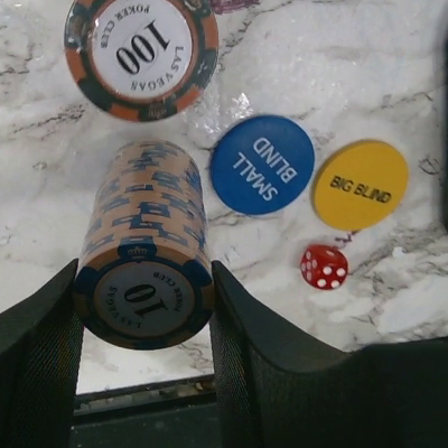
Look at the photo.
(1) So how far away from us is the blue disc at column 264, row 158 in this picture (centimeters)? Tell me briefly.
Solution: Approximately 20.0 centimeters.
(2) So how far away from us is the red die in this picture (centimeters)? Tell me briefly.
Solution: Approximately 22.0 centimeters.
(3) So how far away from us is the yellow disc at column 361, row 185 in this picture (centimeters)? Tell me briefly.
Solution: Approximately 21.3 centimeters.
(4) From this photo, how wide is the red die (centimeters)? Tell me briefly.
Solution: I'd estimate 2.3 centimeters.
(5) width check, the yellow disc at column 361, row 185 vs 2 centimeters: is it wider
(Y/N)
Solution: Y
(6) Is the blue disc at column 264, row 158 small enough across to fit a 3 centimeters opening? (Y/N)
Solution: N
